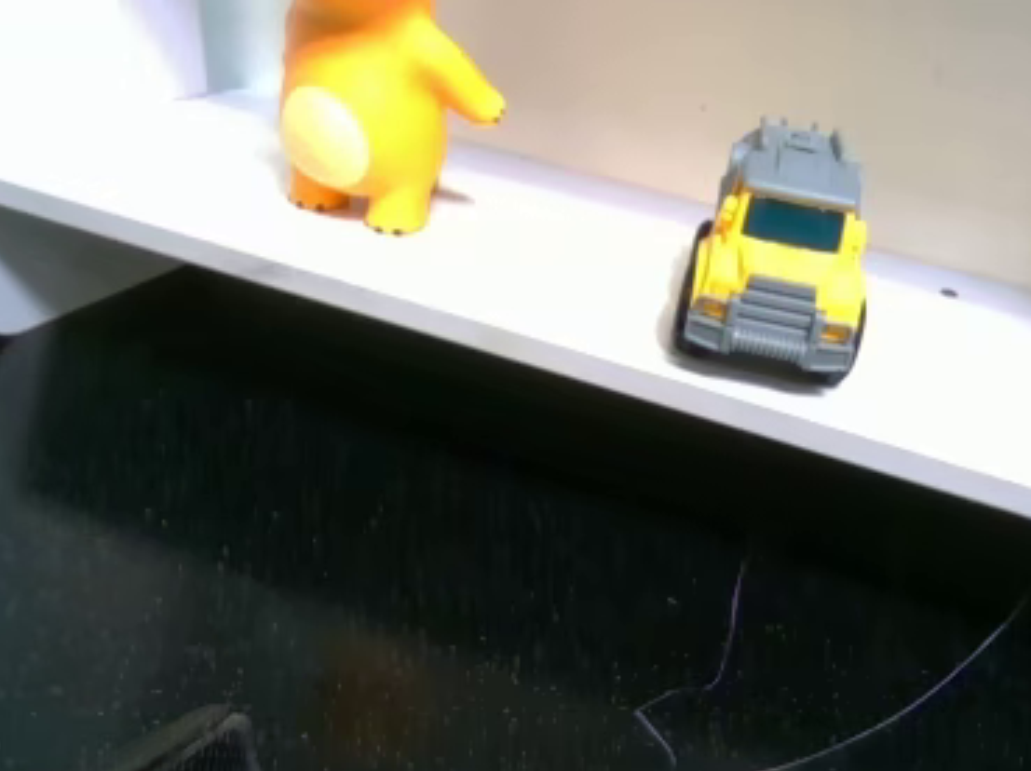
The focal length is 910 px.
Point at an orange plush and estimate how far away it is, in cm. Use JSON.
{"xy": [378, 71], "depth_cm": 34.1}
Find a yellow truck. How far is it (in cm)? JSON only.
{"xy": [775, 277], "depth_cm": 28.7}
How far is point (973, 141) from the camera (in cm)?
41.7
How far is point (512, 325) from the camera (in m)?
0.32
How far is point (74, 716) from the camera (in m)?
0.27
